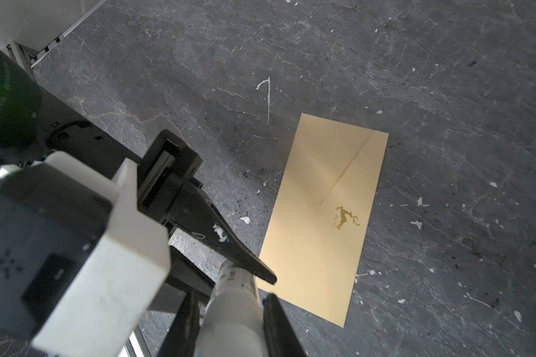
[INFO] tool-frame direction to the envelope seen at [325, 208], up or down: down
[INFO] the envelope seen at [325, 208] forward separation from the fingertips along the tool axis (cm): 19
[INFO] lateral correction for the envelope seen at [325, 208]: right
